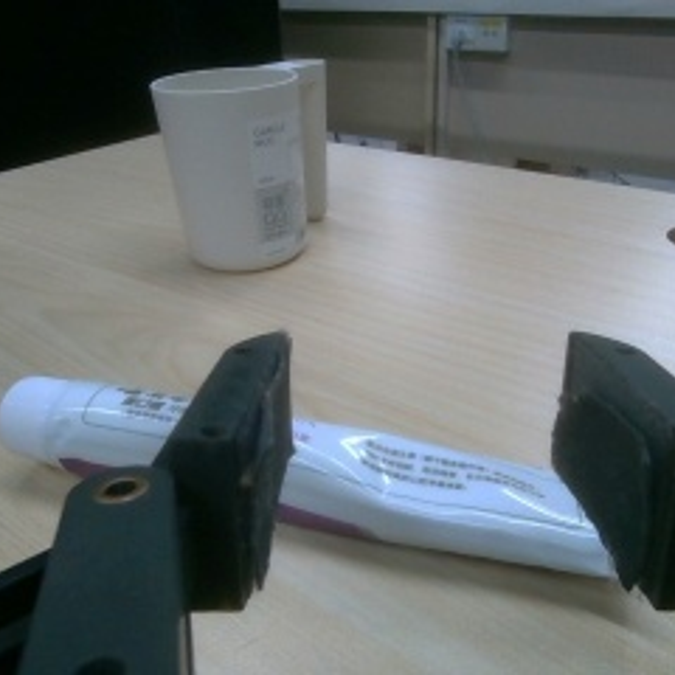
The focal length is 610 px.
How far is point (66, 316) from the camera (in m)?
0.30
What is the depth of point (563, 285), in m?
0.32
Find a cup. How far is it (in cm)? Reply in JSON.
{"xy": [229, 108], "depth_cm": 29.1}
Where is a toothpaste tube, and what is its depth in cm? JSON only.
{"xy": [378, 485], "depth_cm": 17.1}
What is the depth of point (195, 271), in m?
0.34
